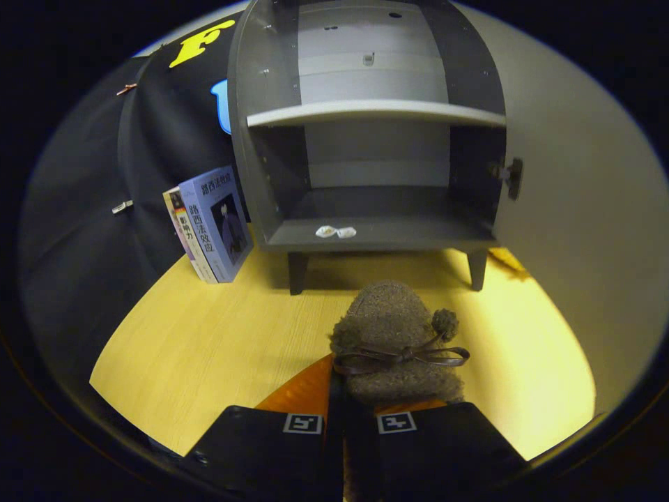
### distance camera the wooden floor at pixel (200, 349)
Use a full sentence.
Looking through the camera, the wooden floor at pixel (200, 349) is about 30.2 centimeters away.

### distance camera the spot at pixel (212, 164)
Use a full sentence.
Looking through the camera, the spot at pixel (212, 164) is about 61.7 centimeters away.

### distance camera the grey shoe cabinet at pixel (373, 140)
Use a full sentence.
Looking through the camera, the grey shoe cabinet at pixel (373, 140) is about 48.8 centimeters away.

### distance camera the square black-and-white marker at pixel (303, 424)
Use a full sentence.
Looking through the camera, the square black-and-white marker at pixel (303, 424) is about 5.7 centimeters away.

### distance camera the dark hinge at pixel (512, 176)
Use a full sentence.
Looking through the camera, the dark hinge at pixel (512, 176) is about 20.2 centimeters away.

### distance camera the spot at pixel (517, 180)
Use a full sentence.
Looking through the camera, the spot at pixel (517, 180) is about 19.5 centimeters away.

